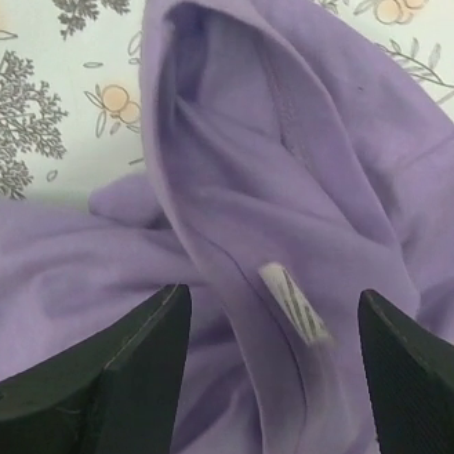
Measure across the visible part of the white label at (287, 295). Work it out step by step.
Actual size ≈ 2.9 cm
Opposite edges: (266, 265), (321, 342)
Size in the image = sqrt((321 - 266)^2 + (342 - 265)^2) = 95 px
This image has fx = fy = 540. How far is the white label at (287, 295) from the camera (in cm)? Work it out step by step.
Depth = focal length * actual size / size in the image = 540 * 2.9 / 95 = 16.5 cm
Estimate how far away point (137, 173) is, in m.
0.210
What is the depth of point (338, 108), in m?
0.196
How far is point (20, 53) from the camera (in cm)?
19.7
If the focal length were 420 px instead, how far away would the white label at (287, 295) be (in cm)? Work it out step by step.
Depth = focal length * actual size / size in the image = 420 * 2.9 / 95 = 12.8 cm
